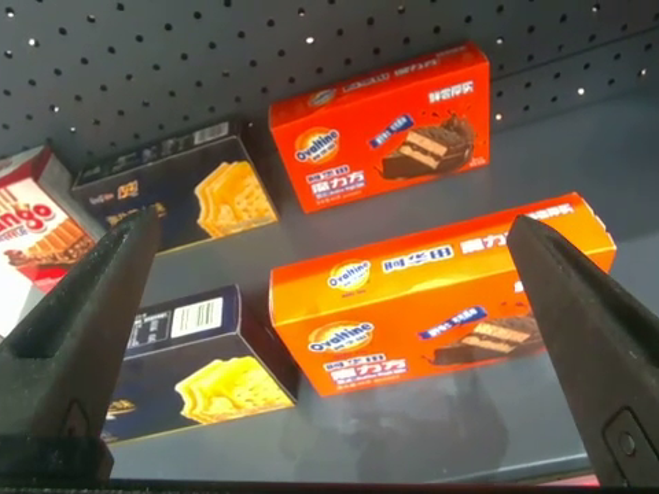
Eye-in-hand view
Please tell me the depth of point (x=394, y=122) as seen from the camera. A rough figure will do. Point (x=394, y=122) appears at a camera distance of 38 cm.
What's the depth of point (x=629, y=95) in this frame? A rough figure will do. From where the picture was taken, point (x=629, y=95) is about 43 cm away.
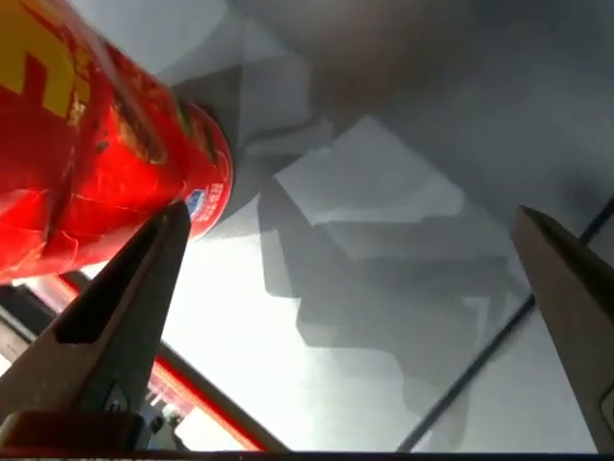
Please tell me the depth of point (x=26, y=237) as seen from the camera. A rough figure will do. Point (x=26, y=237) appears at a camera distance of 8 cm.
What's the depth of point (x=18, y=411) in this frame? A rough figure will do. From where the picture was taken, point (x=18, y=411) is about 6 cm away.
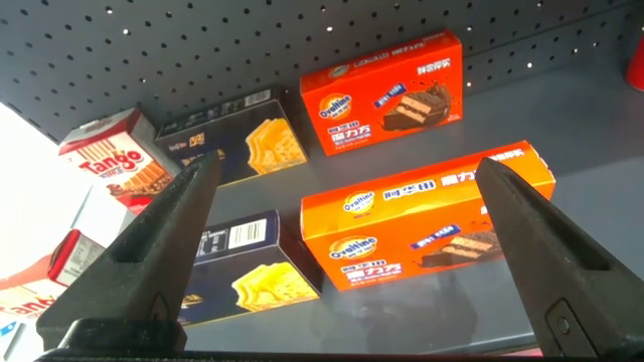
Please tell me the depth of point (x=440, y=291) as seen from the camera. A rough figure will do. Point (x=440, y=291) appears at a camera distance of 29 cm.
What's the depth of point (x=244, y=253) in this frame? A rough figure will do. From where the picture was taken, point (x=244, y=253) is about 25 cm away.
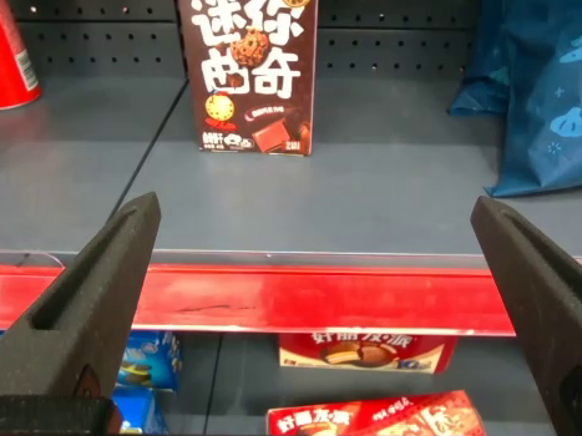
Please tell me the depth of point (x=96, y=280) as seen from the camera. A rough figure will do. Point (x=96, y=280) appears at a camera distance of 9 cm.
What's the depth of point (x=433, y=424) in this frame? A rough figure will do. From where the picture was taken, point (x=433, y=424) is about 46 cm away.
